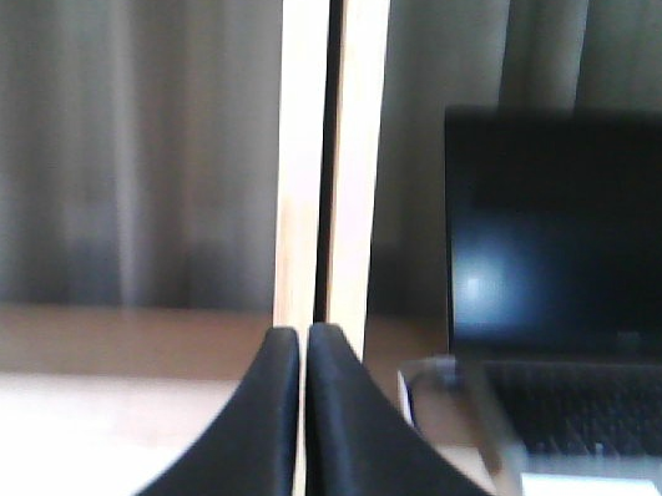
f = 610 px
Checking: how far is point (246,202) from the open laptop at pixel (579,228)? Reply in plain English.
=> They're about 12.7 inches apart.
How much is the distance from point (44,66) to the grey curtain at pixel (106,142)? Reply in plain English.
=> Approximately 3.7 inches.
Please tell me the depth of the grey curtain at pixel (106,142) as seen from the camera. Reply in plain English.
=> The depth is 24.4 inches.
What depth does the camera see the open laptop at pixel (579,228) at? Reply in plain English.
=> It's roughly 21.6 inches from the lens.
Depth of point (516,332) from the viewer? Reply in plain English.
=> 21.1 inches from the camera.
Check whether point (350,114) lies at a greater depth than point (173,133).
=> No
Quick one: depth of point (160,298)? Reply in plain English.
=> Somewhere near 26.0 inches.
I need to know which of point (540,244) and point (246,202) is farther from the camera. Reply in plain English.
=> Probably point (246,202).
